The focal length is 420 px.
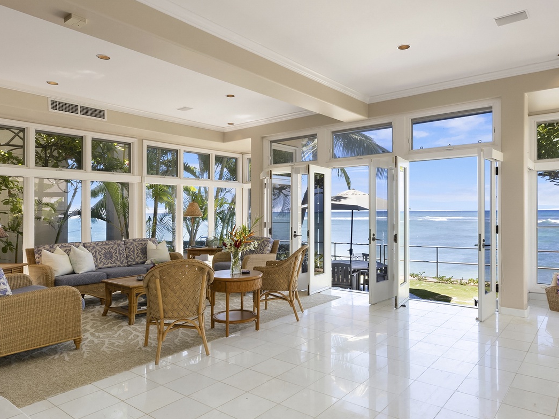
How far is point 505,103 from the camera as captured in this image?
5.24 m

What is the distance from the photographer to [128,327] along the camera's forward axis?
492cm

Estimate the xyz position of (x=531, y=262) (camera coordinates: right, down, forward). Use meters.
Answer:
(3.77, 0.78, 6.08)

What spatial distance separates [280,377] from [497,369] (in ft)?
6.01

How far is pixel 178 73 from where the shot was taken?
5509 mm

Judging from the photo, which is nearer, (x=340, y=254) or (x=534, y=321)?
(x=534, y=321)

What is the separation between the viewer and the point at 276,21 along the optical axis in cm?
399

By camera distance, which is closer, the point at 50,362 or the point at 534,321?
the point at 50,362

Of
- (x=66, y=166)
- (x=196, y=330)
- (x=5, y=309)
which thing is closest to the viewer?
(x=5, y=309)

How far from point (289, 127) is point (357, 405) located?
5.56m

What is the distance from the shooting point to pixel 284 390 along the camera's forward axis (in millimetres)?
3142

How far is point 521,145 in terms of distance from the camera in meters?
5.13

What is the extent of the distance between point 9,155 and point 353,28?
5.54 metres

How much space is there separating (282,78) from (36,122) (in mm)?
4323

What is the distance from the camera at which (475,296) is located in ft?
25.1

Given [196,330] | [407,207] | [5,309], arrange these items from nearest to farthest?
[5,309] → [196,330] → [407,207]

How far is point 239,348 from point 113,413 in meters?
1.49

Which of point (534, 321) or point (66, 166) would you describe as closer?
point (534, 321)

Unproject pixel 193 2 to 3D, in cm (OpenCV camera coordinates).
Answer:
(-72, -176, 367)

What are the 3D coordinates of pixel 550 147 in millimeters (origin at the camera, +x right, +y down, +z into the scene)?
(3972, -908, 5967)

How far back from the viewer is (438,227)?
588 inches

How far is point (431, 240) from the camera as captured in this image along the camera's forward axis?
48.3ft

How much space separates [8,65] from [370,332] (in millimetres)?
5236
